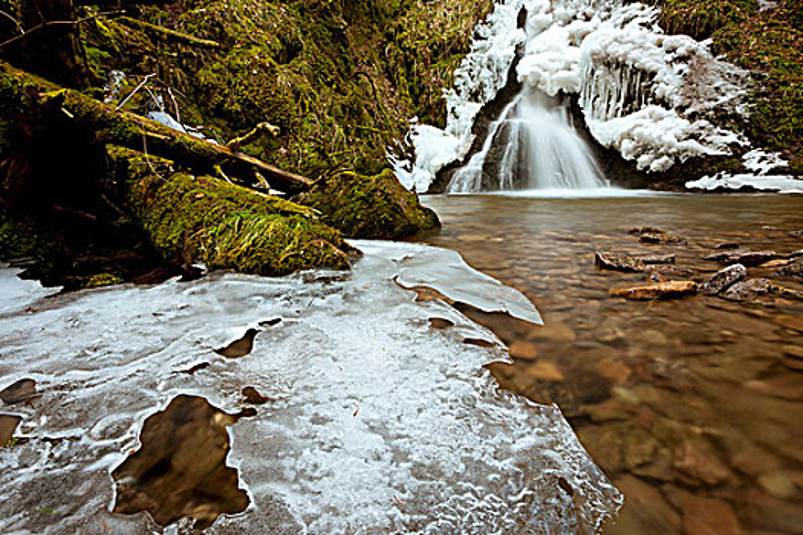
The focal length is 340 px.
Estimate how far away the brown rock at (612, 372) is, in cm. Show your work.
Edges: (599, 362), (629, 378)
Actual size: about 15.5 cm
Size in the image = sqrt((629 - 599)^2 + (378 - 362)^2) = 34 px
Depth = focal length * actual size / size in the image = 340 * 15.5 / 34 = 155.0 cm
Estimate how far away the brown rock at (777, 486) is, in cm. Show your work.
Edges: (758, 479), (796, 492)
Actual size: about 11.3 cm
Size in the image = sqrt((796 - 758)^2 + (492 - 479)^2) = 40 px
Depth = focal length * actual size / size in the image = 340 * 11.3 / 40 = 96.1 cm
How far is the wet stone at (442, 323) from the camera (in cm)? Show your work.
Edges: (429, 322), (453, 324)
Actual size: about 13.9 cm
Size in the image = sqrt((453 - 429)^2 + (324 - 322)^2) = 24 px
Depth = focal length * actual size / size in the image = 340 * 13.9 / 24 = 196.9 cm
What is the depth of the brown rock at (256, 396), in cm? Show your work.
Edges: (241, 392), (269, 400)
Actual size: about 11.2 cm
Size in the image = sqrt((269 - 241)^2 + (400 - 392)^2) = 29 px
Depth = focal length * actual size / size in the image = 340 * 11.2 / 29 = 131.3 cm
